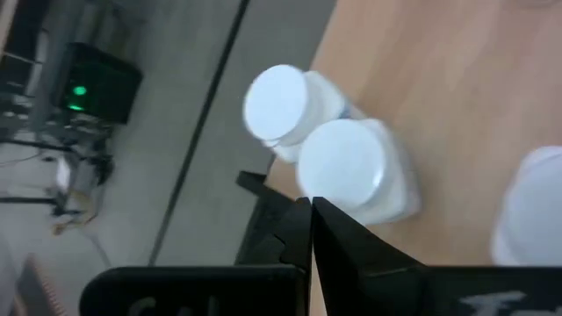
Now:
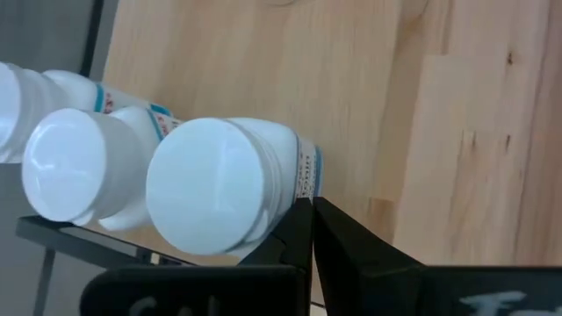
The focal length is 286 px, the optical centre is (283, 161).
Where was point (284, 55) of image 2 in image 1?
[536, 58]
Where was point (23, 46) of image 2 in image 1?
[185, 27]
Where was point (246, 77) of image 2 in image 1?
[477, 77]
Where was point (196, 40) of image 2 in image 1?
[421, 35]
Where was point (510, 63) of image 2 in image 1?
out of view
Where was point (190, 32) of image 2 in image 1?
[417, 27]
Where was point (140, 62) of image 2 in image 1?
[356, 51]
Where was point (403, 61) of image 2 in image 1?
out of view
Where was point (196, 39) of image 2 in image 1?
[421, 34]
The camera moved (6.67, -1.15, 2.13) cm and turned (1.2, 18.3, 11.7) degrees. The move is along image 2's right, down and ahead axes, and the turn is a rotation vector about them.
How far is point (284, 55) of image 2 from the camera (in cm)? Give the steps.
Same point in image 1: (536, 58)
Lens distortion: small
With the camera's turn undone = (536, 58) rotated by (-1.2, -18.3, -11.7) degrees = (386, 50)
Disparity in x = 386 − 284 = 102 px
Pixels from centre = 386 − 283 = 103 px
Depth = (focal length × move right − pixels from centre × move ahead) ÷ disparity = (286 × 6.67 − 103 × 2.13) ÷ 102 = (1907.62 − 219.39) ÷ 102 = 1688.23 ÷ 102 = 16.6 cm
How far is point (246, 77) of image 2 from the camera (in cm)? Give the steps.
Same point in image 1: (477, 77)
Lens distortion: small
With the camera's turn undone = (477, 77) rotated by (-1.2, -18.3, -11.7) degrees = (347, 70)
Disparity in x = 347 − 246 = 101 px
Pixels from centre = 347 − 283 = 64 px
Depth = (focal length × move right − pixels from centre × move ahead) ÷ disparity = (286 × 6.67 − 64 × 2.13) ÷ 101 = (1907.62 − 136.32) ÷ 101 = 1771.3 ÷ 101 = 17.5 cm
